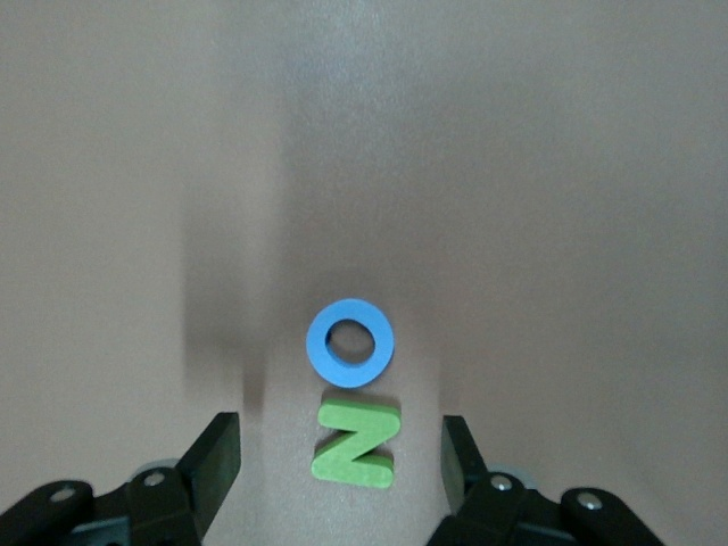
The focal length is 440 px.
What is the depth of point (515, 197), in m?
0.168
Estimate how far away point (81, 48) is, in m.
0.171
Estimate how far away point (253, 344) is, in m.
0.173
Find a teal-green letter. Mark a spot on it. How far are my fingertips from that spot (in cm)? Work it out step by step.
Where the fingertips would meet: at (339, 444), depth ~ 16.4 cm
Teal-green letter: at (342, 461), depth ~ 16.5 cm
Ahead = object depth - fingertip depth = 16.5 - 16.4 = 0.1 cm
Right of the fingertips ~ 0.1 cm
Down from the fingertips ~ 0.7 cm
Straight-line distance = sqrt(ahead**2 + right**2 + down**2) = sqrt(0.1**2 + 0.1**2 + 0.7**2) = 0.7 cm
